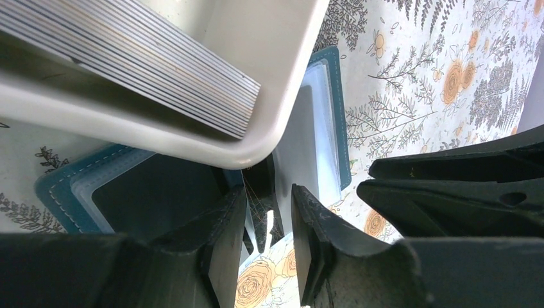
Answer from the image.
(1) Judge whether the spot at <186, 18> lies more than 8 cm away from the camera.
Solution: Yes.
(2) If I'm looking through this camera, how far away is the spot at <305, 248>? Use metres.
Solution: 0.088
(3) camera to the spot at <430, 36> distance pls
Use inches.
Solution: 9.5
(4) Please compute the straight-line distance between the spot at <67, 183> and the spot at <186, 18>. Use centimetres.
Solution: 7.7
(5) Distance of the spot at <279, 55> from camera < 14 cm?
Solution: Yes.
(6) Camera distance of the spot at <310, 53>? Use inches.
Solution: 3.2
